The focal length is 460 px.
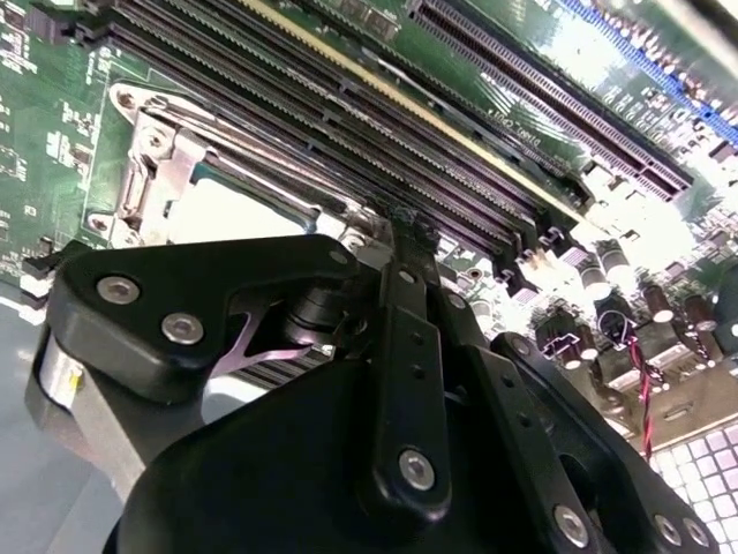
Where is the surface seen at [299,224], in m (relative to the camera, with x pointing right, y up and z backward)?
(-0.022, 0.017, -0.151)

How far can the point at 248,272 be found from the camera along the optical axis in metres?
0.092

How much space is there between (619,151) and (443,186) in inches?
1.90

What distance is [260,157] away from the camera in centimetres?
14.0

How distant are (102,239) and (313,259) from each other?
0.371ft

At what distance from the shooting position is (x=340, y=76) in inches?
4.76

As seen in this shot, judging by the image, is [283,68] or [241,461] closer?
[241,461]

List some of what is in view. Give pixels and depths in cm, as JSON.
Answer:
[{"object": "cpu", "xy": [220, 212], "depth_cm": 15.1}]

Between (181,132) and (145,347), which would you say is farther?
(181,132)

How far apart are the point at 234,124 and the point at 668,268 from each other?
148 millimetres

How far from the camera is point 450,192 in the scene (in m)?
0.141

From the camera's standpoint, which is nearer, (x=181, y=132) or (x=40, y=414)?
(x=40, y=414)

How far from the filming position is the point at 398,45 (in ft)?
0.384

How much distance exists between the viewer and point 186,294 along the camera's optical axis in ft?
0.258

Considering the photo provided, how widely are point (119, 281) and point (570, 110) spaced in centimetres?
10.8

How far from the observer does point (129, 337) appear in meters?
0.067

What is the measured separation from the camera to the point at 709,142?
4.90 inches

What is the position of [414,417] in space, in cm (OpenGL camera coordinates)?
(0.7, -2.2, -7.1)
